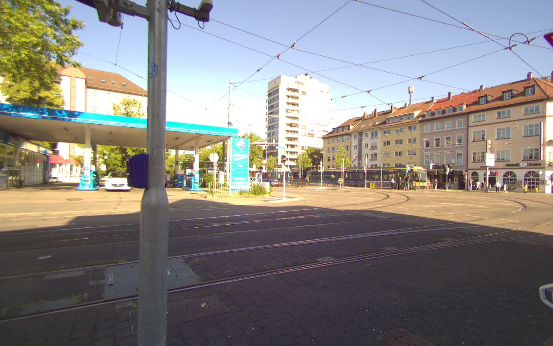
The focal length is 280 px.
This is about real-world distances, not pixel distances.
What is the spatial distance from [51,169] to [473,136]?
69330 mm

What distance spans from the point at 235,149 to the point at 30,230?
45.4ft

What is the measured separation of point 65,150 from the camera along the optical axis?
47793 millimetres

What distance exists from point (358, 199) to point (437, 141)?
51410 millimetres

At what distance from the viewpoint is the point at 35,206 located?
12.1 meters

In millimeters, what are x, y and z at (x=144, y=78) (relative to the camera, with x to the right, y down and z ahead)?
(-754, -522, 1596)

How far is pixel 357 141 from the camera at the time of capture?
78.9 metres

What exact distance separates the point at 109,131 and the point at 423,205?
23.5m

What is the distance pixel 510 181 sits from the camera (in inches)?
1921

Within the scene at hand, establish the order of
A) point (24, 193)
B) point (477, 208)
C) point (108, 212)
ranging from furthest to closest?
1. point (24, 193)
2. point (477, 208)
3. point (108, 212)

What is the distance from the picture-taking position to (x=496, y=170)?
50.5 metres

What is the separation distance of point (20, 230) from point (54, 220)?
69.5 inches

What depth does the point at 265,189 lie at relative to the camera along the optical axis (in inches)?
828

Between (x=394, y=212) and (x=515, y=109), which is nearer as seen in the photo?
(x=394, y=212)

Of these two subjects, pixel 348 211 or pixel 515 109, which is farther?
pixel 515 109

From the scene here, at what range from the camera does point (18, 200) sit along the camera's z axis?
13.7m

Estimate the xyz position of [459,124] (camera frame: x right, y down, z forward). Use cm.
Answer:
(3585, -966, 5628)

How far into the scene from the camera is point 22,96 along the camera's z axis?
41133mm

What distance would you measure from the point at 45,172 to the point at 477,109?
6920cm

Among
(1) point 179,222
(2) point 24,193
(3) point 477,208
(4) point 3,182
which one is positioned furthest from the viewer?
(4) point 3,182

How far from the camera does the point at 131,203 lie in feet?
45.3

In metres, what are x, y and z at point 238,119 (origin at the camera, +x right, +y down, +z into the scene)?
(-4.34, -5.71, 30.43)

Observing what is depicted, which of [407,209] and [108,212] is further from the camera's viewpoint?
[407,209]
